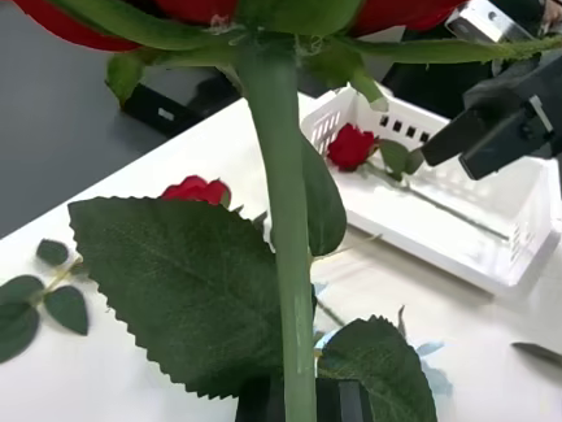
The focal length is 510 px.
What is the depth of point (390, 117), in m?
0.889
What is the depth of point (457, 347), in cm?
56.0
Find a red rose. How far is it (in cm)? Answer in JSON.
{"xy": [195, 188], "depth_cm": 57.6}
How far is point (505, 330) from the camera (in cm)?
60.4
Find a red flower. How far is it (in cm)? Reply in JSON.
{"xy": [349, 148], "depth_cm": 80.1}
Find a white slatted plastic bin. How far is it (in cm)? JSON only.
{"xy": [526, 204], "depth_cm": 81.1}
